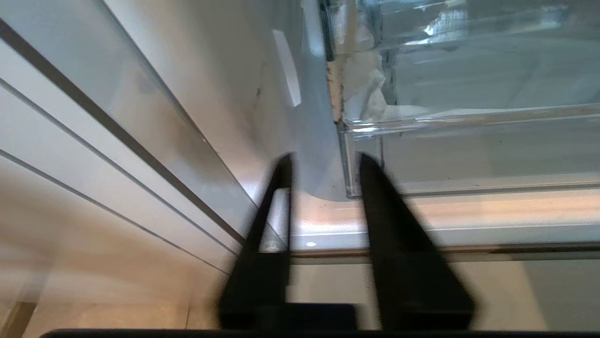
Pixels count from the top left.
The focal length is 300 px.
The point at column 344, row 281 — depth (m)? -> Approximately 0.223 metres.
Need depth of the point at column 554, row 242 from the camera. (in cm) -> Approximately 20.9 centimetres.
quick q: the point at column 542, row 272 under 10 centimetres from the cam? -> No.
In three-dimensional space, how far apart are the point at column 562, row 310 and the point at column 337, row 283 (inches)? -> Approximately 5.8 inches.
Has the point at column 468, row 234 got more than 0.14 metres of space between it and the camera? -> Yes.
